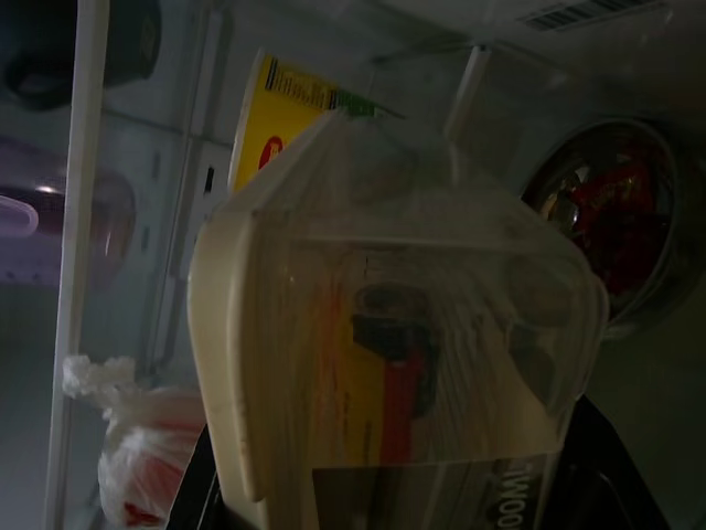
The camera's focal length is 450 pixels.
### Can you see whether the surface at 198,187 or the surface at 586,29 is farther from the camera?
the surface at 198,187

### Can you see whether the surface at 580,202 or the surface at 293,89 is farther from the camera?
the surface at 580,202

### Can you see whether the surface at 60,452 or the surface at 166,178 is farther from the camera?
the surface at 166,178

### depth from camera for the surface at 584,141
0.370 meters

